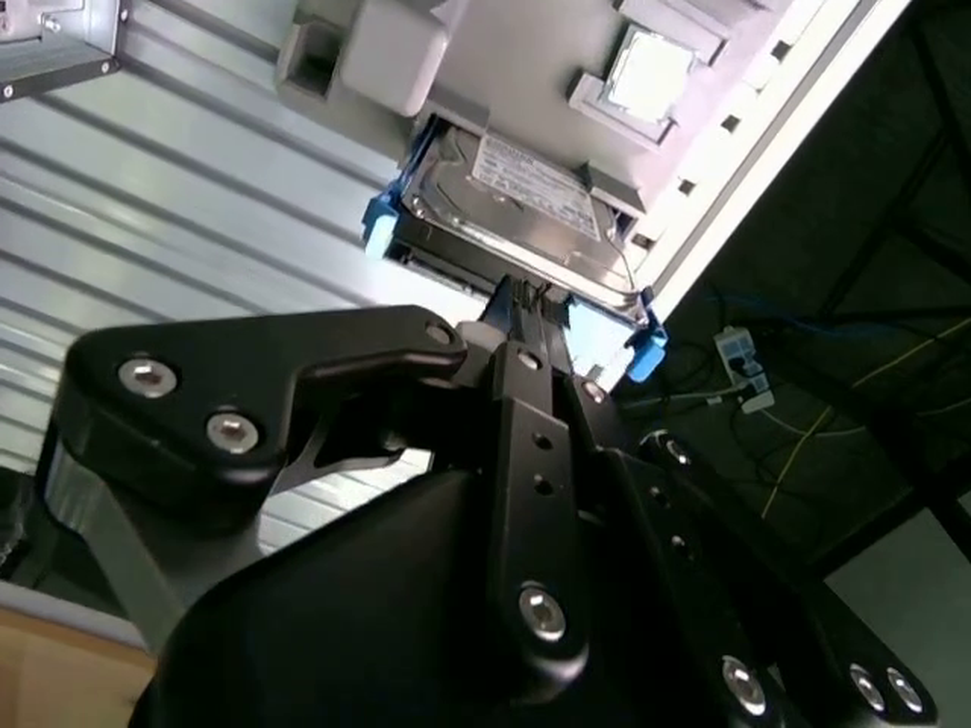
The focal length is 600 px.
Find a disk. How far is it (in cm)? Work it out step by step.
Pixel: (524, 196)
Endpoints: (423, 159), (620, 258)
Apparent size = sqrt((620 - 423)^2 + (258 - 159)^2) = 220 px
True size ≈ 8.9 cm
Distance = focal length * true size / apparent size = 600 * 8.9 / 220 = 24.3 cm
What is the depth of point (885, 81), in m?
1.009
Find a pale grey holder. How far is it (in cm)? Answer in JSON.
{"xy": [501, 76], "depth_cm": 31.1}
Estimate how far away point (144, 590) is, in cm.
6.6
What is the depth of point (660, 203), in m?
0.351
